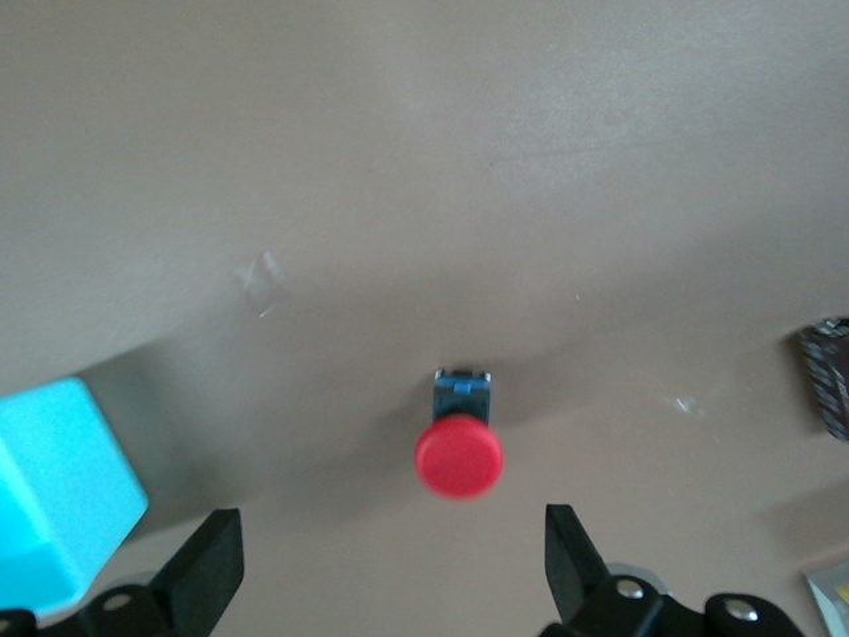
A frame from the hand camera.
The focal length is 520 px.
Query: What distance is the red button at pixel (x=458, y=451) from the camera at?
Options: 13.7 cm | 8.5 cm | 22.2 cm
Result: 22.2 cm
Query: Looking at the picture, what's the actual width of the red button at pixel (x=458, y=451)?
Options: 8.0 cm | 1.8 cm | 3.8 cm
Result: 3.8 cm
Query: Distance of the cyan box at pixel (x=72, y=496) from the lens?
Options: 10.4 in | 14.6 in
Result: 10.4 in
